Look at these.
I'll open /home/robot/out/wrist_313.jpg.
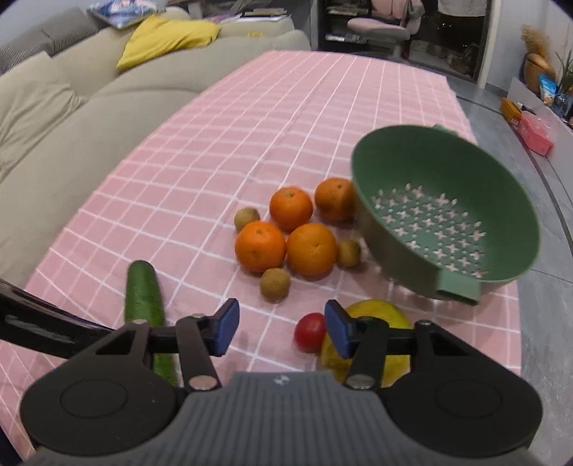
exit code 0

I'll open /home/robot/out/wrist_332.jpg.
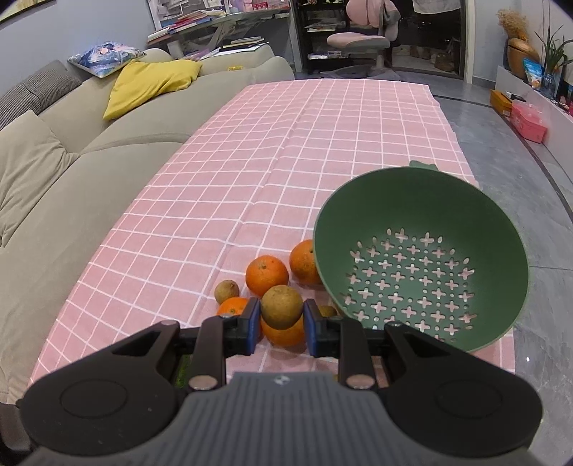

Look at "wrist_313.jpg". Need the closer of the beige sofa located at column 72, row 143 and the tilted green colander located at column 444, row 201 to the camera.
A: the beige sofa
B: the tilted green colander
B
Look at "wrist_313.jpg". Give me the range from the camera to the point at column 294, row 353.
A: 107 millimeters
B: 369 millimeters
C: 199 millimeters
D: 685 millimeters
C
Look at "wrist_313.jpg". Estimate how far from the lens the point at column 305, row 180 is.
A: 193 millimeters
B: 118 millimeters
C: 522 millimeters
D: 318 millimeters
D
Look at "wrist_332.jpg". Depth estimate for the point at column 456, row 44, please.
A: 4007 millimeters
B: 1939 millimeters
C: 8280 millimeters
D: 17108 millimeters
B
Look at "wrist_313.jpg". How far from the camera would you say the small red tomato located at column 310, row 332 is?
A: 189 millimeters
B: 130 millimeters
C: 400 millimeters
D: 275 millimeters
A
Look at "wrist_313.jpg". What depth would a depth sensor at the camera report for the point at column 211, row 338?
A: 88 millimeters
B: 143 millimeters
A
